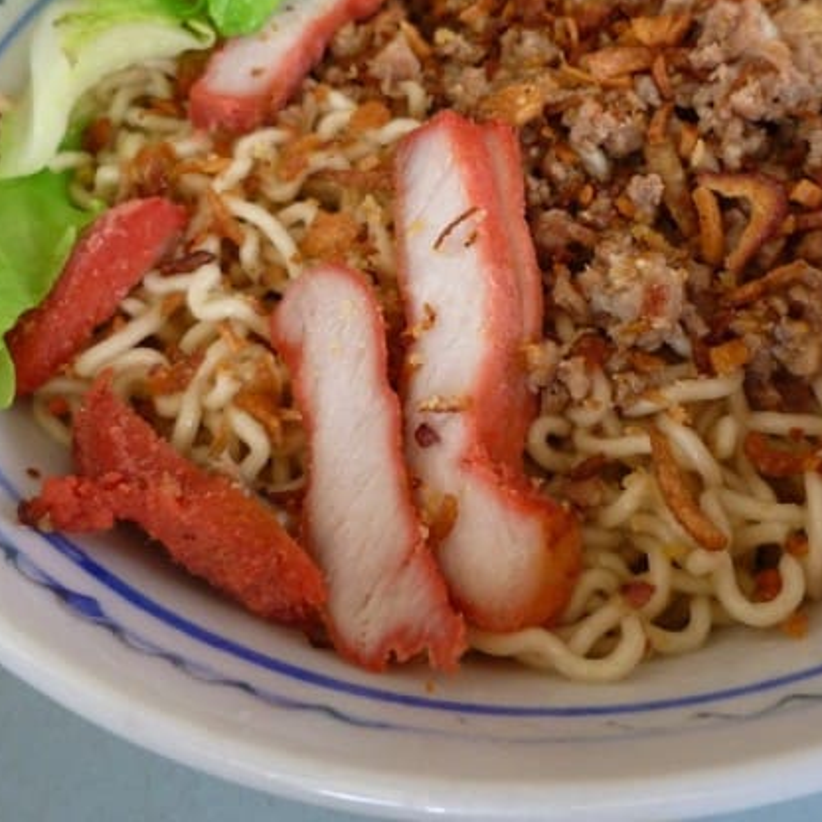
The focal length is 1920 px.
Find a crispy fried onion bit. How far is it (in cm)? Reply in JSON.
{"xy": [682, 494], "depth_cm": 23.1}
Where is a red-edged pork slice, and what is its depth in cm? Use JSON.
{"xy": [475, 378], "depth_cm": 23.1}
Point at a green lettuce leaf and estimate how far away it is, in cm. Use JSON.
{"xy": [22, 192], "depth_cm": 25.4}
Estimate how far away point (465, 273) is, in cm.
23.7
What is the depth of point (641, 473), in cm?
23.8
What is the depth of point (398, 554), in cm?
22.2
